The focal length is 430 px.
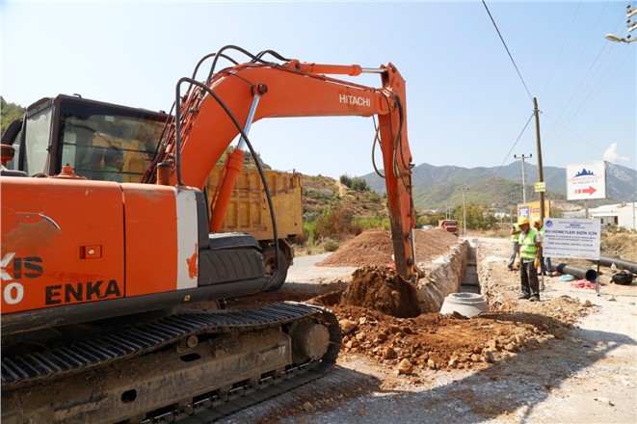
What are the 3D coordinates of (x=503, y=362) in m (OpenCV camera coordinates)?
(2.08, 1.70, 4.81)

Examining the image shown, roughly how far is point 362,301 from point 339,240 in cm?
2019

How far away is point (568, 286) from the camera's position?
32.4 feet

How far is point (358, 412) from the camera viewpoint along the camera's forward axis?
3619 millimetres

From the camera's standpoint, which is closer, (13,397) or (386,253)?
(13,397)

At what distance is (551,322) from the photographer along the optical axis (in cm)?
640

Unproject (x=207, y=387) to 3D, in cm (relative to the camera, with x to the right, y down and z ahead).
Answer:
(-88, 139, 338)

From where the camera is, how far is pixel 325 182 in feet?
219

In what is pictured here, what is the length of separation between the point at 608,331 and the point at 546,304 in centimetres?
154

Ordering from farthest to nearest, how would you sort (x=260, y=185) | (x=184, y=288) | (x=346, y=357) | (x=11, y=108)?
(x=11, y=108) → (x=260, y=185) → (x=346, y=357) → (x=184, y=288)

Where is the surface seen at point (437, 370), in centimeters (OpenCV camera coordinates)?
(129, 171, 462)

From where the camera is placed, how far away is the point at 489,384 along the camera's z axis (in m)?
4.21

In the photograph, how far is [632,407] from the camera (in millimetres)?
3785

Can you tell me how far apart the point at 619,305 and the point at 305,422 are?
23.3ft

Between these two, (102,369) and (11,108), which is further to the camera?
(11,108)

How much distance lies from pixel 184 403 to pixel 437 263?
39.1 feet

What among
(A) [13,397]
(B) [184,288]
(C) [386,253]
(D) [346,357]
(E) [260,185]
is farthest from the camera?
(C) [386,253]

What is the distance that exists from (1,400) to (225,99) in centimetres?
317

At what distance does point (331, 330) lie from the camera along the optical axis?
15.0 ft

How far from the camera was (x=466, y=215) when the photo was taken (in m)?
54.2

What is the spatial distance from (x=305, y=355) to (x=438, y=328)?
8.14 ft

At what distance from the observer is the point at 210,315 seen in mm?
3734

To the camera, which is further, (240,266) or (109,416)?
(240,266)
